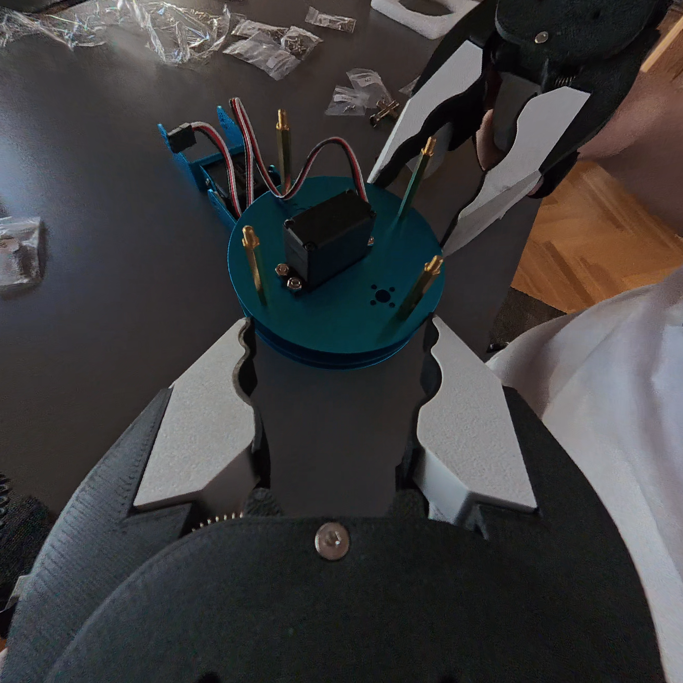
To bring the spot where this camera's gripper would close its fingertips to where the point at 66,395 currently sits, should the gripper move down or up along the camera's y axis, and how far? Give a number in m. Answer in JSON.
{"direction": "down", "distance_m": 0.046}

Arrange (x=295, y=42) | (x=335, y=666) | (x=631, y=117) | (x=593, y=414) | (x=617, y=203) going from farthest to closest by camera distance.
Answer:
(x=617, y=203) > (x=295, y=42) > (x=631, y=117) > (x=593, y=414) > (x=335, y=666)

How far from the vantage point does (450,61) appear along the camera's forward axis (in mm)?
169

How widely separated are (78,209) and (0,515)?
0.925m

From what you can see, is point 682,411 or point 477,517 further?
point 682,411

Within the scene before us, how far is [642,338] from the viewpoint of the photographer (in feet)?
0.528

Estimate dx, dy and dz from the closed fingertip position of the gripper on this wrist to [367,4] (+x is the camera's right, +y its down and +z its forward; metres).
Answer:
(0.038, -0.476, 0.264)

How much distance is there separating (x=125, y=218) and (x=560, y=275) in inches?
76.99

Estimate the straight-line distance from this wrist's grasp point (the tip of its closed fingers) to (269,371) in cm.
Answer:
6.8

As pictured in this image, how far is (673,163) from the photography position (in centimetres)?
20.5

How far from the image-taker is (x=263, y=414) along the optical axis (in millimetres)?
177

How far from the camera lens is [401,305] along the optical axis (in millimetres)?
139

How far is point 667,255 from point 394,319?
2.567 m

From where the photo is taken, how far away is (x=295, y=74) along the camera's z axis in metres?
0.327

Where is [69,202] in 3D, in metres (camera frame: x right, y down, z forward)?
(-0.215, -0.110, 0.226)

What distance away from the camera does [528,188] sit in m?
0.156

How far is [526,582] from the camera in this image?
0.148 feet

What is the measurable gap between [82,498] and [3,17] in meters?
0.505

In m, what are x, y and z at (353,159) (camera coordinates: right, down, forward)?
(0.007, -0.100, 0.158)

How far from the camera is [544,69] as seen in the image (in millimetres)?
153

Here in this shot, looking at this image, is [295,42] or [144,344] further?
[295,42]

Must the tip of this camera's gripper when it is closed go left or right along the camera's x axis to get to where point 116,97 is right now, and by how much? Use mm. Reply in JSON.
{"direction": "left", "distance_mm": 220}

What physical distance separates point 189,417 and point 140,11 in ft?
1.537

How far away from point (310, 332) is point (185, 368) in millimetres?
100

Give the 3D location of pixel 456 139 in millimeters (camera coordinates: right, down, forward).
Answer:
(82, -145, 205)

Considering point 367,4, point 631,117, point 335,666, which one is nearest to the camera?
point 335,666
